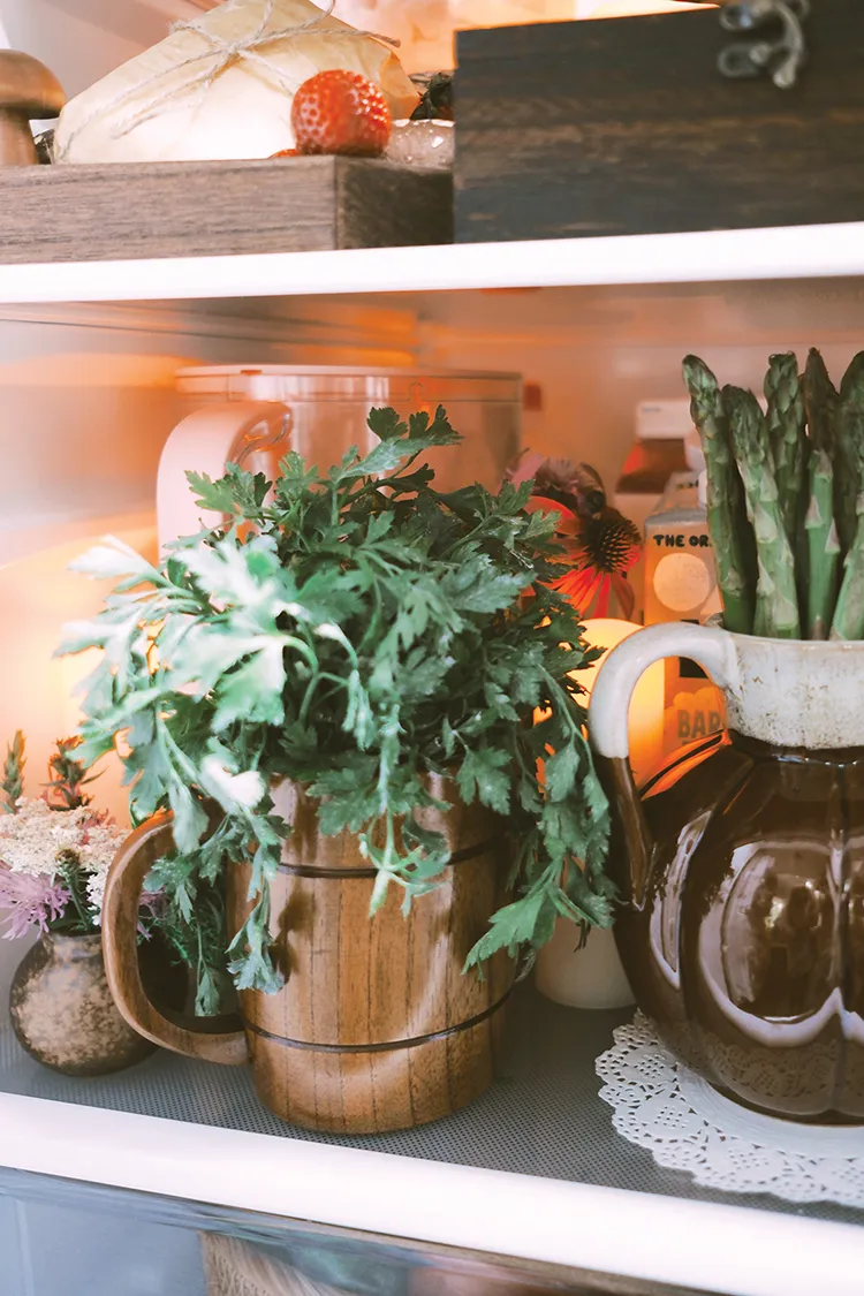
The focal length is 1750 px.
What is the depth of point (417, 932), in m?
0.671
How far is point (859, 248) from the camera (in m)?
0.595
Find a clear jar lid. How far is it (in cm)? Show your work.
Location: (349, 385)
Endpoints: (177, 380), (520, 387)
Apparent span = √((520 - 177)² + (387 - 380)²) = 343 px
Physical span ≈ 16.5 cm
Depth = focal length × physical span / apparent span = 1750 × 16.5 / 343 = 84.2 cm
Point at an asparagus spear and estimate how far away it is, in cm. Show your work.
Location: (820, 498)
Endpoints: (815, 350), (823, 638)
Apparent span = √((823 - 815)² + (638 - 350)²) = 288 px
Physical span ≈ 11.2 cm
Depth = focal length × physical span / apparent span = 1750 × 11.2 / 288 = 68.1 cm
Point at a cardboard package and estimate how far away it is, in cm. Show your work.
Location: (682, 601)
Endpoints: (676, 475), (689, 742)
Apparent span = √((689 - 676)² + (742 - 475)²) = 267 px
Physical span ≈ 13.2 cm
Depth = focal length × physical span / apparent span = 1750 × 13.2 / 267 = 86.5 cm
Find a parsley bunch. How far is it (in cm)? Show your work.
Location: (351, 690)
Endpoints: (72, 628), (590, 757)
Apparent span = √((590 - 72)² + (757 - 628)²) = 534 px
Physical span ≈ 19.9 cm
Depth = focal length × physical span / apparent span = 1750 × 19.9 / 534 = 65.2 cm
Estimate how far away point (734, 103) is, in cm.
60.6
